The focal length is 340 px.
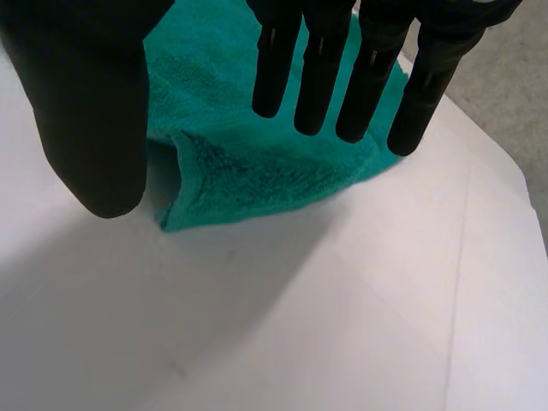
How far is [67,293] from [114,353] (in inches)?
1.06

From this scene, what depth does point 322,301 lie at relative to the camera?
0.172 metres

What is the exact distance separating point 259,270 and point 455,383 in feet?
0.445

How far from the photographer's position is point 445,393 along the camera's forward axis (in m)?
0.184

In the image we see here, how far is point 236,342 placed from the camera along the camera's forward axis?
139 millimetres

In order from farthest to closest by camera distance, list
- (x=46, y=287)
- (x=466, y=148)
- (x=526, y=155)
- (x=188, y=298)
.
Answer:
1. (x=526, y=155)
2. (x=466, y=148)
3. (x=188, y=298)
4. (x=46, y=287)

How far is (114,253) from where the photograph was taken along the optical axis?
133 mm

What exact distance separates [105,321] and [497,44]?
674mm

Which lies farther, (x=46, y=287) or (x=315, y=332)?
(x=315, y=332)

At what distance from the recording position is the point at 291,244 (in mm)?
184

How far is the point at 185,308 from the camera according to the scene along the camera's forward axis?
136 mm

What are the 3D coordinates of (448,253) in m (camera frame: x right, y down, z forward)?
(0.141, 0.040, 0.267)

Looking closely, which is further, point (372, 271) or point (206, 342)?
point (372, 271)

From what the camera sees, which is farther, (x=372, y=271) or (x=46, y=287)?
(x=372, y=271)

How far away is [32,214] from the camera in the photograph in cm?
12.5

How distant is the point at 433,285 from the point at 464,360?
48 mm

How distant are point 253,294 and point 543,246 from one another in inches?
15.78

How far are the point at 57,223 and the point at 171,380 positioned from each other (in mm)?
73

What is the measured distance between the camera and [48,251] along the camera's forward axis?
12.2 cm

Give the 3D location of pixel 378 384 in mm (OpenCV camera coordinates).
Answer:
(53, 89, 164)

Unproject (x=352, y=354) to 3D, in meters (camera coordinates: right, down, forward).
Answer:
(0.040, 0.075, 0.165)

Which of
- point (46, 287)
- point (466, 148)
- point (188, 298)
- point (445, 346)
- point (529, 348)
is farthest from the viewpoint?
point (466, 148)

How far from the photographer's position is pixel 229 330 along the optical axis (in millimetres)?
140
